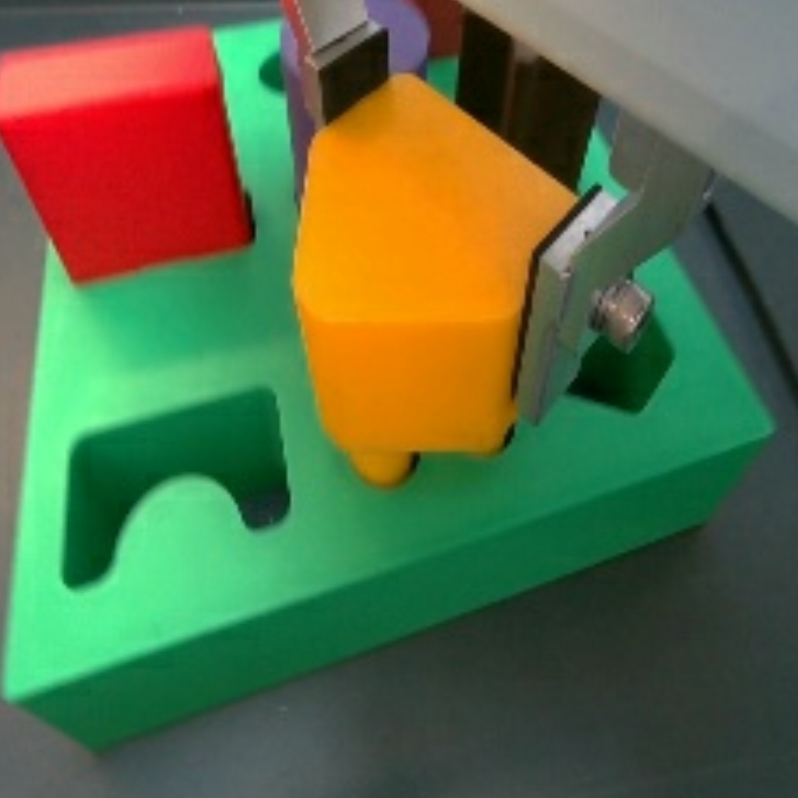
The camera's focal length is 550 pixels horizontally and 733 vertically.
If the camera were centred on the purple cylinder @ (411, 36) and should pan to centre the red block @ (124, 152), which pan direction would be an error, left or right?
Right

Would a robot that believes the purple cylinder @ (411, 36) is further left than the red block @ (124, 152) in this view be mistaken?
Yes

